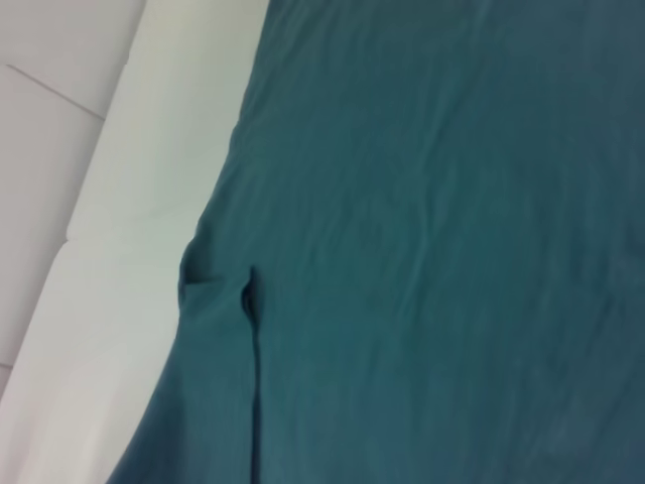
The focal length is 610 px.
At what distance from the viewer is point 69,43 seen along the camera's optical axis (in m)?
0.923

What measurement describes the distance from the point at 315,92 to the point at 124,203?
32.7 centimetres

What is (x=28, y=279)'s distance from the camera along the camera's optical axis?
83.6 cm

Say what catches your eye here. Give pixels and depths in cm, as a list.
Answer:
- teal shirt (433, 222): 39.0 cm
- white table (121, 252): 70.3 cm

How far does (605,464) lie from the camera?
0.267 meters

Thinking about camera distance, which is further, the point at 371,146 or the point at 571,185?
the point at 371,146

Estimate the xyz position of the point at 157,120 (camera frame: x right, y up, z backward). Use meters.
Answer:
(-0.219, 0.158, -0.786)

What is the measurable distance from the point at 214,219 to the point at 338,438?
27.2 centimetres

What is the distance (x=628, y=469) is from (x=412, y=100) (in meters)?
0.285

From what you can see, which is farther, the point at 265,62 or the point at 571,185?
the point at 265,62

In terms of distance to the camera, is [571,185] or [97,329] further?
[97,329]

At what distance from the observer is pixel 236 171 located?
1.931 ft

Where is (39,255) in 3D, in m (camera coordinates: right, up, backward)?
(-0.399, -0.016, -0.851)

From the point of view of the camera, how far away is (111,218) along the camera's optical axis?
762 millimetres

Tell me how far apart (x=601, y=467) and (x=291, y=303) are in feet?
0.800

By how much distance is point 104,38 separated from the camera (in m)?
0.966

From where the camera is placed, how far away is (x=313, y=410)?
0.398 m

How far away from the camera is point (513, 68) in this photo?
0.396 meters
